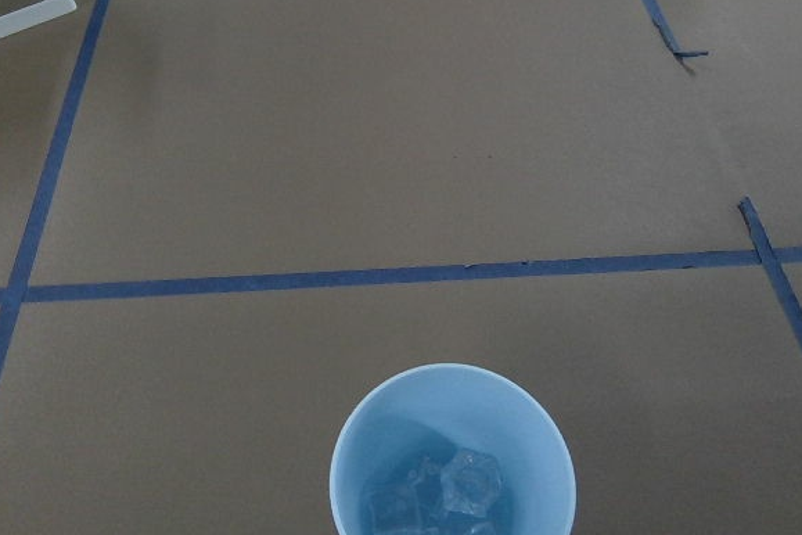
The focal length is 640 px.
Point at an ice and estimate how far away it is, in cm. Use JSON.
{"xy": [470, 478], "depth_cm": 26.4}
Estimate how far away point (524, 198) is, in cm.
37.2
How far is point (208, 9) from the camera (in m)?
0.457
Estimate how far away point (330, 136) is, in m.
0.394
